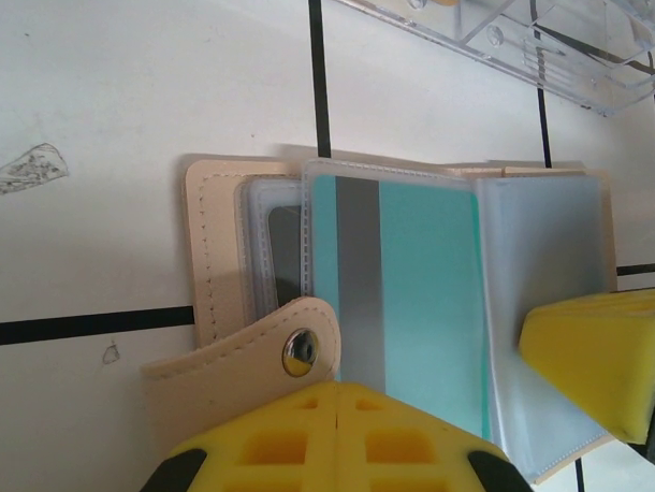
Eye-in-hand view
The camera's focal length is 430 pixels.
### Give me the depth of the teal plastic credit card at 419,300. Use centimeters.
11.2cm

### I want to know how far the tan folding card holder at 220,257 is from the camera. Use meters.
0.094m

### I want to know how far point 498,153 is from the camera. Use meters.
0.148m

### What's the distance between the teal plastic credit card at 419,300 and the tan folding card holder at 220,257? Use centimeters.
5.3cm

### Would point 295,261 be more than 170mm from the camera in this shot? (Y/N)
N

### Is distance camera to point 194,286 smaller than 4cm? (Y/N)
N

